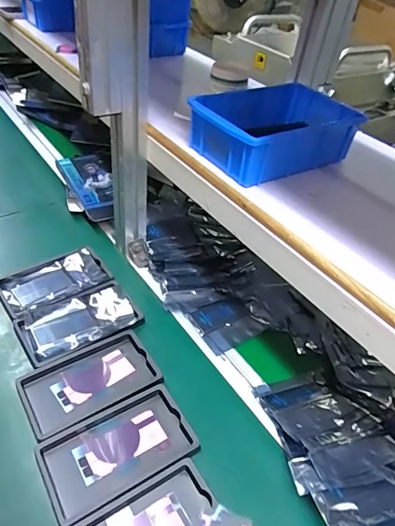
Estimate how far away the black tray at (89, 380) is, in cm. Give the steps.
Endpoints: (25, 412), (146, 352)
True size ≈ 17.2 cm
Size in the image = √((146 - 25)² + (412 - 352)²) = 135 px
Focal length ≈ 410 px
Depth = focal length · true size / size in the image = 410 · 17.2 / 135 = 52.2 cm
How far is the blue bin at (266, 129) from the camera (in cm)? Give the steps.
Endpoints: (189, 144), (366, 120)
True size ≈ 23.1 cm
Size in the image = √((366 - 189)² + (144 - 120)²) = 179 px
Depth = focal length · true size / size in the image = 410 · 23.1 / 179 = 52.9 cm
